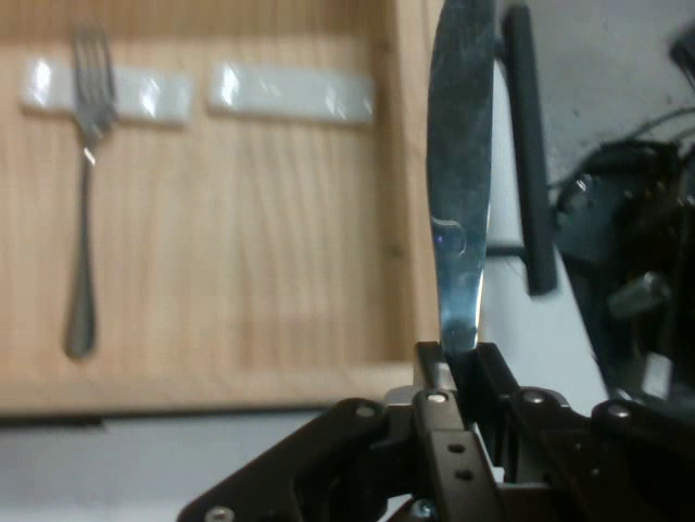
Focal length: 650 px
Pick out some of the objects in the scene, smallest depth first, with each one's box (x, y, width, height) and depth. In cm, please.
1. black handle: [503, 5, 54, 291], 38.8 cm
2. wooden tray: [0, 0, 442, 414], 42.8 cm
3. silver fork: [66, 26, 50, 333], 44.3 cm
4. white plastic block: [22, 58, 171, 67], 44.4 cm
5. white plastic block: [208, 63, 167, 61], 44.7 cm

